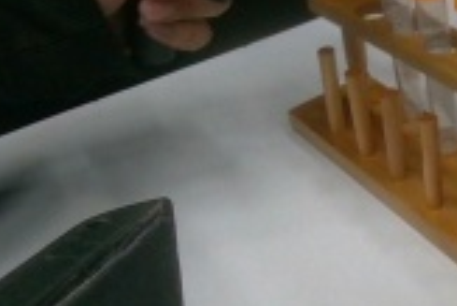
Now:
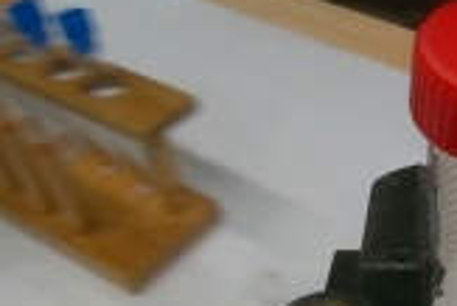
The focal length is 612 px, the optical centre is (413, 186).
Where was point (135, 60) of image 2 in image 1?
out of view
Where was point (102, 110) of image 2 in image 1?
out of view
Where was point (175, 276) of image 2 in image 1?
out of view
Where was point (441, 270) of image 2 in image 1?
out of view
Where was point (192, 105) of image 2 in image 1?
out of view
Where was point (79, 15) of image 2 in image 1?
out of view
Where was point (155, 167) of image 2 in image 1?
out of view
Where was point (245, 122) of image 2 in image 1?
out of view
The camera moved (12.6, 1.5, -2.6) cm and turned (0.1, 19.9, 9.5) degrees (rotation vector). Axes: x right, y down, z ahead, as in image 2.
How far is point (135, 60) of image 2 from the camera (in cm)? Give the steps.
In image 1: out of view, so can't triangulate
Depth ≈ 48.2 cm
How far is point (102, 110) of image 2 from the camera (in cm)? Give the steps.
In image 1: out of view, so can't triangulate
Depth ≈ 28.8 cm
